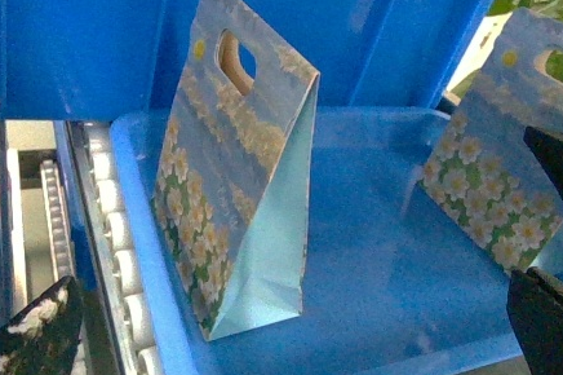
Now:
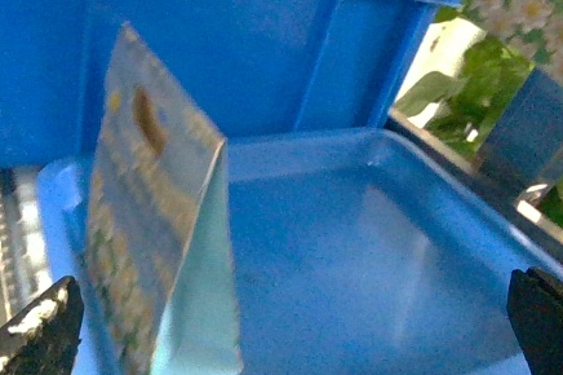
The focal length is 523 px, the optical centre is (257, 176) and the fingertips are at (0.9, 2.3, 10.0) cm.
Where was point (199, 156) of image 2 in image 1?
[292, 86]
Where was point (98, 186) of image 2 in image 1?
[174, 133]
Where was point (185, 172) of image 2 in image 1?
[275, 104]
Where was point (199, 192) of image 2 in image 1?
[287, 122]
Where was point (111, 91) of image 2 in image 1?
[195, 40]
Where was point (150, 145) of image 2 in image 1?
[234, 87]
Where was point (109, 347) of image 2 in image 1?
[179, 280]
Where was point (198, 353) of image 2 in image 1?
[264, 290]
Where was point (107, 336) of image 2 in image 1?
[177, 272]
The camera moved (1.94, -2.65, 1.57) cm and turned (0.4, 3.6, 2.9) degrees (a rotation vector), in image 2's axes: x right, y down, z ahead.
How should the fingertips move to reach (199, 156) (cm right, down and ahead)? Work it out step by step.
Match in image 1: (292, 86)
Lens distortion: small
With the camera's turn undone = (292, 86) rotated by (-0.4, -3.6, -2.9) degrees = (255, 89)
Disparity in y = 89 − 156 = -67 px
Pixels from centre = 89 − 176 = -87 px
Depth = (focal length × move down − pixels from centre × move ahead) ÷ disparity = (523 × (-2.65) − (-87) × 1.57) ÷ (-67) = (-1385.95 − (-136.59)) ÷ (-67) = -1249.36 ÷ (-67) = 18.6 cm
Right of the camera = (x − centre x) × depth ÷ focal length = (199 − 257) × 18.6 ÷ 523 = -2.1 cm
Down from the camera = (y − centre y) × depth ÷ focal length = (156 − 176) × 18.6 ÷ 523 = -0.7 cm
From the fingertips = (right, down, depth) − fingertips = (-2.1, -0.7, 18.6) − (0.9, 2.3, 10.0) = (-3.0, -3.0, 8.6) cm
If I closed now, would that point be between the fingertips? no
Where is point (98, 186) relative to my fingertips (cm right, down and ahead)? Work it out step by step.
Match in image 1: (174, 133)
Lens distortion: small
With the camera's turn undone = (174, 133) rotated by (-0.4, -3.6, -2.9) degrees = (138, 141)
Disparity in y = 141 − 186 = -45 px
Pixels from centre = 141 − 176 = -35 px
Depth = (focal length × move down − pixels from centre × move ahead) ÷ disparity = (523 × (-2.65) − (-35) × 1.57) ÷ (-45) = (-1385.95 − (-54.95)) ÷ (-45) = -1331 ÷ (-45) = 29.6 cm
Right of the camera = (x − centre x) × depth ÷ focal length = (98 − 257) × 29.6 ÷ 523 = -9.0 cm
Down from the camera = (y − centre y) × depth ÷ focal length = (186 − 176) × 29.6 ÷ 523 = 0.6 cm
From the fingertips = (right, down, depth) − fingertips = (-9.0, 0.6, 29.6) − (0.9, 2.3, 10.0) = (-9.9, -1.7, 19.6) cm
If I closed now, would that point be between the fingertips? no
